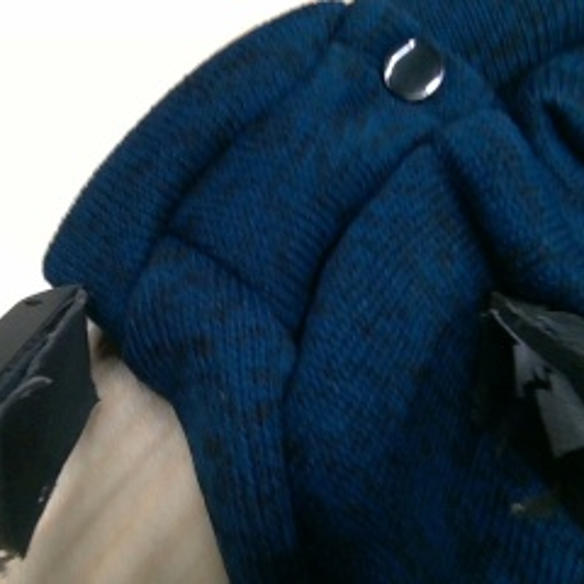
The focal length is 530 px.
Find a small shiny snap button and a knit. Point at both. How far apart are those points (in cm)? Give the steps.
Small shiny snap button: pixel (414, 69), depth ≈ 10.4 cm
Knit: pixel (402, 305), depth ≈ 8.8 cm
Gap in the image plane ≈ 4.7 cm
Depth gap = 10.4 - 8.8 = 1.6 cm
Straight-line distance = sqrt(gap in the image plane^2 + depth gap^2) = sqrt(4.7^2 + 1.6^2) = 5.0 cm
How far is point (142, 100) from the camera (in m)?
0.13
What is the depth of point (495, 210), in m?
0.09
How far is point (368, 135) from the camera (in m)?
0.10
